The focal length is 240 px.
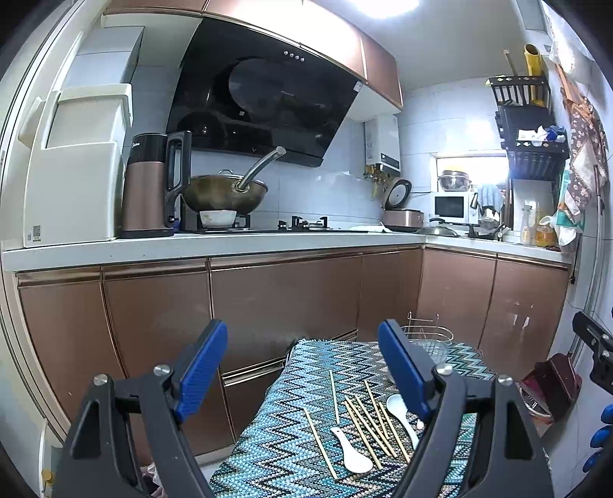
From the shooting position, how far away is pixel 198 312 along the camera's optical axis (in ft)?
1.678

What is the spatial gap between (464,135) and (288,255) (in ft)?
5.887

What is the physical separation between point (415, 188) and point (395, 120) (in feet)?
2.034

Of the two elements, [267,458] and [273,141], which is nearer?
[267,458]

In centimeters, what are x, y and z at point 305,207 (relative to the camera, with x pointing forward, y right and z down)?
(138.7, 1.3, -30.0)

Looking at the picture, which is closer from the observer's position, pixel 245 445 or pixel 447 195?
pixel 245 445

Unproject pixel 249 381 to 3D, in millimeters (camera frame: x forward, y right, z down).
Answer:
(615, -160, 364)

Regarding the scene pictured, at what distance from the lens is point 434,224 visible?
131.0 centimetres

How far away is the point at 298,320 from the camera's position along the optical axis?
28.12 inches

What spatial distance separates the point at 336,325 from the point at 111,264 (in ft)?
2.401

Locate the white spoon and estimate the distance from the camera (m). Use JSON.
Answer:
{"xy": [351, 450], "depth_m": 0.297}

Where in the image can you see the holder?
(429, 343)

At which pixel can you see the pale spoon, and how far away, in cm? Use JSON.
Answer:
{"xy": [400, 412], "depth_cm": 37.7}

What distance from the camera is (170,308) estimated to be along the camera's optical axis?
466 mm

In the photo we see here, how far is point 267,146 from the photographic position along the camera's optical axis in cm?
108.9

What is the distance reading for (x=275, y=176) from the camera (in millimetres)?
1232

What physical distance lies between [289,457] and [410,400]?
13.99 inches

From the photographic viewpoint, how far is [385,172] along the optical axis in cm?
167.0

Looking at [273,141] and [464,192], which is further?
[464,192]

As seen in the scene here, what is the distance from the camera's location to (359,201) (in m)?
1.674
